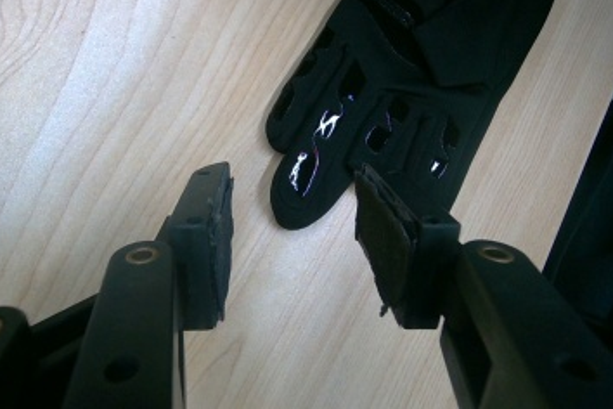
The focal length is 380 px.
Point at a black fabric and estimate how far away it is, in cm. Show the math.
Location: (399, 84)
Opposite edges: (307, 54), (480, 142)
Apparent span = sqrt((480 - 307)^2 + (142 - 54)^2) = 194 px
True span: about 9.6 cm
Depth = focal length * true span / apparent span = 380 * 9.6 / 194 = 18.8 cm
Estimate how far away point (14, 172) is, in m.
0.143
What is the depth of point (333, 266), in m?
0.169
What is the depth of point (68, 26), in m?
0.155
